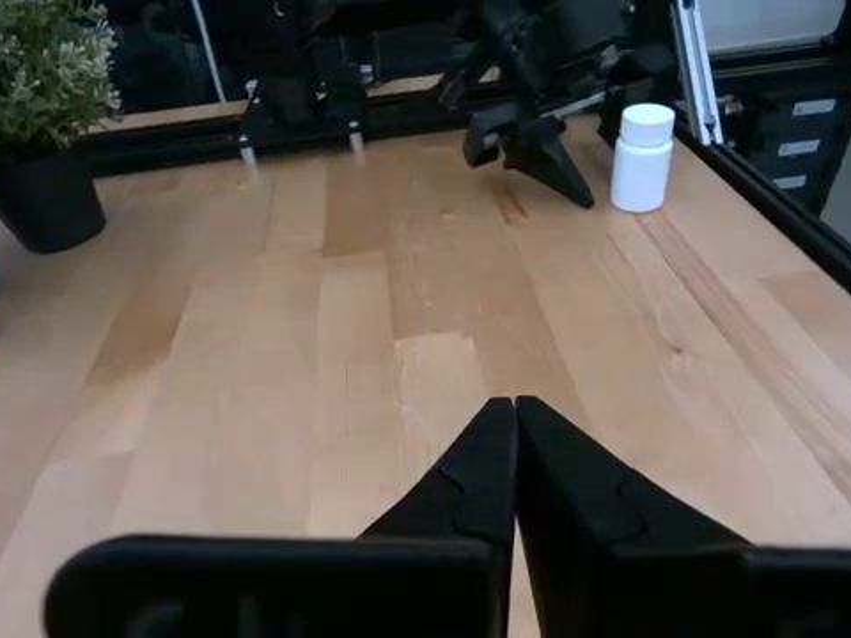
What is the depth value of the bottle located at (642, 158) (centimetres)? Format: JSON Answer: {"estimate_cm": 41.6}
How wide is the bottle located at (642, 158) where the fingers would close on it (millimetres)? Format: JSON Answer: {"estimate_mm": 39}
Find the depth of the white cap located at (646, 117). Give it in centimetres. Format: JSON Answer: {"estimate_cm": 40.7}
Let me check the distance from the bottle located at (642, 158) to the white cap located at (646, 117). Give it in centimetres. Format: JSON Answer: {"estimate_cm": 2.8}
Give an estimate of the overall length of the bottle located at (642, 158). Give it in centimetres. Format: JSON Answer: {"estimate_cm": 7.7}
